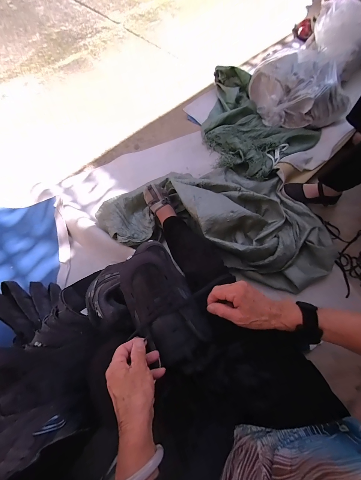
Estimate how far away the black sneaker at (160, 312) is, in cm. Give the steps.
Edge pixels: (137, 247), (196, 358)
True size parallel to the image plane ≈ 24.0 cm
Size in the image = √((196 − 137)² + (358 − 247)²) = 126 px
Focal length ≈ 210 px
Distance from the camera = focal length × true size ÷ size in the image = 210 × 24.0 ÷ 126 = 40.0 cm
